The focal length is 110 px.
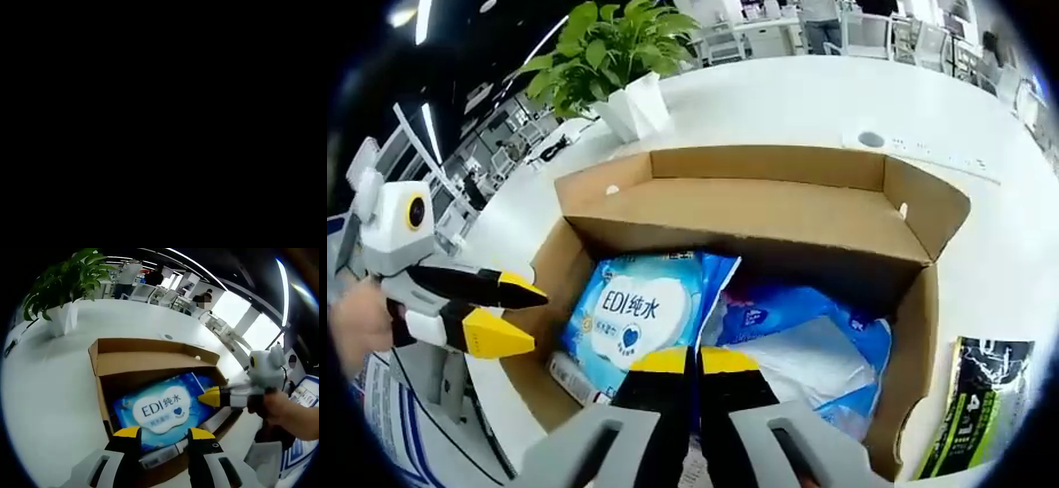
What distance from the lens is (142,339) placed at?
28.9 centimetres

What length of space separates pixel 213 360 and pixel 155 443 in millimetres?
270

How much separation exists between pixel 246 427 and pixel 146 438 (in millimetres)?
433

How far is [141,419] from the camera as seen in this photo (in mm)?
158

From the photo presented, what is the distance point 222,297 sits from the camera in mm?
3463

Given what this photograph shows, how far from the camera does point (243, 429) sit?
300 millimetres

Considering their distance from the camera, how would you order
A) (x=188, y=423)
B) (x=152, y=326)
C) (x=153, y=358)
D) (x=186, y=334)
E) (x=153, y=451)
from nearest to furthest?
(x=153, y=451), (x=188, y=423), (x=153, y=358), (x=152, y=326), (x=186, y=334)

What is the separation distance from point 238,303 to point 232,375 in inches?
203.22

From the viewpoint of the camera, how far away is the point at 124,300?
24.53 inches

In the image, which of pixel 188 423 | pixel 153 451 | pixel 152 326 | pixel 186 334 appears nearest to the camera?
pixel 153 451

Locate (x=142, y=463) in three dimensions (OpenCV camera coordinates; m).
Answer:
(-0.035, 0.131, 0.122)

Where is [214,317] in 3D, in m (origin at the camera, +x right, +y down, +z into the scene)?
(2.121, -2.607, 3.650)

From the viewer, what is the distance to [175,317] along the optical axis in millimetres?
728

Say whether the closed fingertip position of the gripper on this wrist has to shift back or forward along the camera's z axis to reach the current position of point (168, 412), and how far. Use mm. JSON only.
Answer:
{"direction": "forward", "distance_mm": 52}

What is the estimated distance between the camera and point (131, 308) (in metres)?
0.550

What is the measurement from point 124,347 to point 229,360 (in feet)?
2.268

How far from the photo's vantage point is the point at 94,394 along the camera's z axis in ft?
0.618

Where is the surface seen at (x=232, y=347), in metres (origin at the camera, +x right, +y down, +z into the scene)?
(2.694, -1.223, 3.490)

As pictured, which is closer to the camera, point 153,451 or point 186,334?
point 153,451

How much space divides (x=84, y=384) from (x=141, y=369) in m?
0.150

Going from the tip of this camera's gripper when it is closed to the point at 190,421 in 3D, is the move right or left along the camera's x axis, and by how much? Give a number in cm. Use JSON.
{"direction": "right", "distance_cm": 4.8}

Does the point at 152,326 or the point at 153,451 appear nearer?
the point at 153,451

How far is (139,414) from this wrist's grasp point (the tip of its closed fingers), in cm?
5.5

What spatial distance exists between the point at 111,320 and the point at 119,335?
0.464 feet

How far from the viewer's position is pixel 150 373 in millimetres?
175

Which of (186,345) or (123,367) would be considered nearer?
(123,367)

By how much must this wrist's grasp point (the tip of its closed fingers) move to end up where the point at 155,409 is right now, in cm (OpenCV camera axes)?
(-1.3, 0.3, 4.9)
